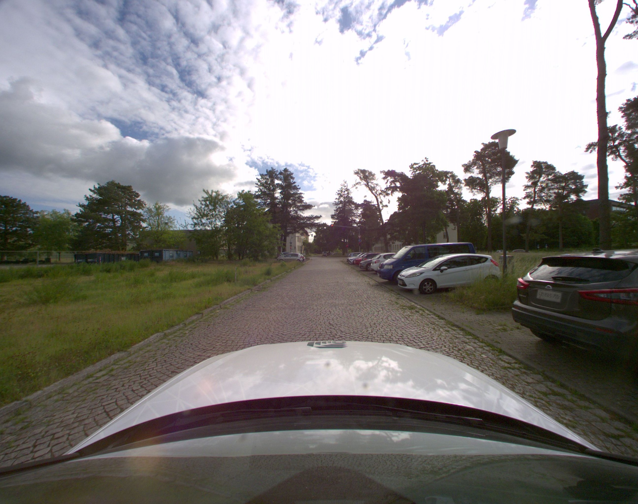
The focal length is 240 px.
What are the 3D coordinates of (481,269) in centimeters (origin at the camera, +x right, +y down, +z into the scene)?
(598, 71, 906)

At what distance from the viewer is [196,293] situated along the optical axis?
345 inches

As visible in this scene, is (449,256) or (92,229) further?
(92,229)

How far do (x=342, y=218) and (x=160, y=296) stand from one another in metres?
69.9

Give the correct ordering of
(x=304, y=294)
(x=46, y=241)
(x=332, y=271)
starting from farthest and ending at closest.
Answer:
(x=46, y=241) > (x=332, y=271) > (x=304, y=294)

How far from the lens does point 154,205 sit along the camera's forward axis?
190 ft

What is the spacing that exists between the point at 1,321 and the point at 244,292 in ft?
19.0

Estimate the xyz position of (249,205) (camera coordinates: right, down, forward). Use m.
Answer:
(-9.78, -5.95, 31.70)

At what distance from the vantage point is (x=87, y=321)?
209 inches

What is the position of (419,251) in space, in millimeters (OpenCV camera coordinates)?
(5120, 34, 12717)

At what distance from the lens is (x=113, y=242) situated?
50.7 m

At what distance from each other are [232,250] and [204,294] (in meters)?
25.1

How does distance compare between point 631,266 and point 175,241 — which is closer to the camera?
point 631,266

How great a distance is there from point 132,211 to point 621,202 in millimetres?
146132

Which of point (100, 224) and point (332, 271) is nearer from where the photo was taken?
point (332, 271)

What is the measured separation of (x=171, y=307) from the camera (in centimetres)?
618

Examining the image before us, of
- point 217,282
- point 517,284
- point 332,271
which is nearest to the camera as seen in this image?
point 517,284

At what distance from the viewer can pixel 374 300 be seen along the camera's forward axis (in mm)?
7745

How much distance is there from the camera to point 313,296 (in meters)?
8.32

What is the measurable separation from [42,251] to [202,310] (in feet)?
266

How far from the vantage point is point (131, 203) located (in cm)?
5926

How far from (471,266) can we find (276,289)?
7.87 metres

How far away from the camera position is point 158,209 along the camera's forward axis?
192 ft
